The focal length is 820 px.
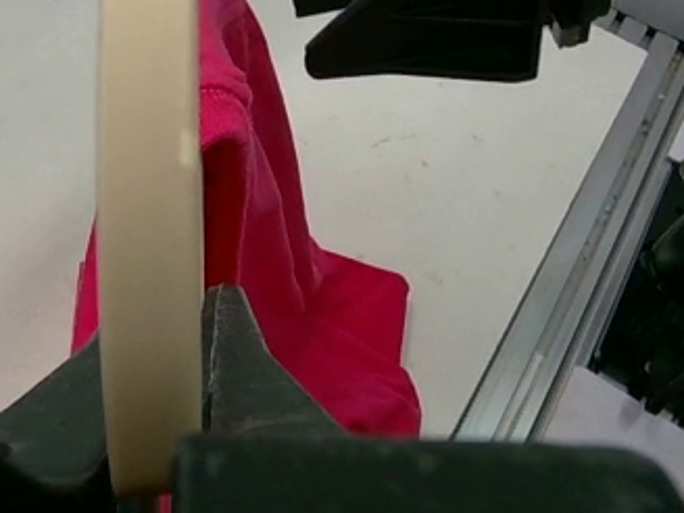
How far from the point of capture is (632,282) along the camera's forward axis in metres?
0.606

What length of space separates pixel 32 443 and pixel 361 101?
0.589m

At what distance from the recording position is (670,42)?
774 mm

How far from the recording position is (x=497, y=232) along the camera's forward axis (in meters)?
0.611

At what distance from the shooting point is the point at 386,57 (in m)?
0.294

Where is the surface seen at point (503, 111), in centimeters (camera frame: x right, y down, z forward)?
(12.7, -11.6, 67.2)

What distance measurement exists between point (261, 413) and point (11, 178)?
51.2cm

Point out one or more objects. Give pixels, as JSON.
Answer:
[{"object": "hanger", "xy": [147, 117]}]

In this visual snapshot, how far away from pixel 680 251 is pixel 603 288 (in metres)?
0.058

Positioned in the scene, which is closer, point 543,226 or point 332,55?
point 332,55

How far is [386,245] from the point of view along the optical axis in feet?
1.920

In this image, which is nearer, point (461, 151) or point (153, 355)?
point (153, 355)

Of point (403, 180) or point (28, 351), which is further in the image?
point (403, 180)

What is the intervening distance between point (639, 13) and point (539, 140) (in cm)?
22.8

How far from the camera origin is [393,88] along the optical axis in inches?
25.92

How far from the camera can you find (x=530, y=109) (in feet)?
2.228

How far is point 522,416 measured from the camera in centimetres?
54.7

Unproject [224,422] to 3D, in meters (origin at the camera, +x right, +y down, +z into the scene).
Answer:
(-0.012, 0.017, 0.084)
